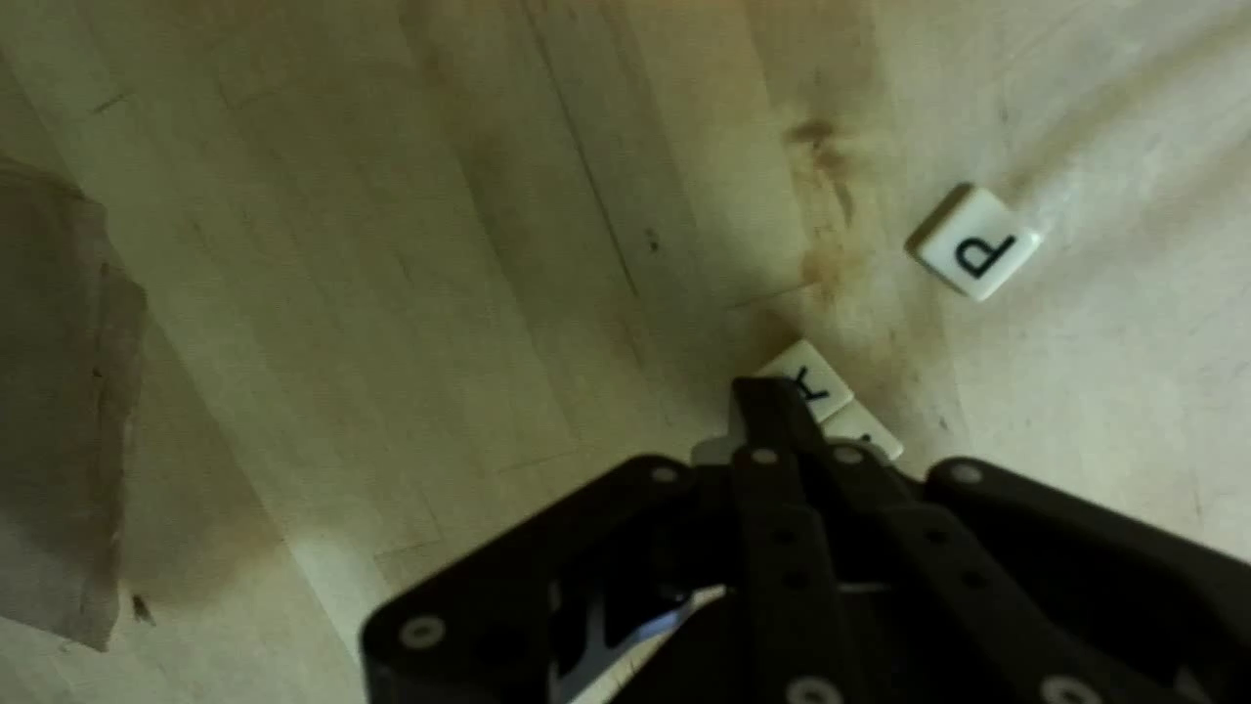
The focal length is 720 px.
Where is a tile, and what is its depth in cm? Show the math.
Position in the image: (974, 245)
Opposite edges: (938, 210), (1011, 275)
Size in pixels = sqrt((1011 - 938)^2 + (275 - 210)^2) = 98 px
Physical size: about 2.1 cm
Distance from the camera = focal length * physical size / size in pixels = 720 * 2.1 / 98 = 15.4 cm
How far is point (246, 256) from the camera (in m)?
0.178
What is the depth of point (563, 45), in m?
0.153
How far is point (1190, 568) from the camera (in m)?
0.096
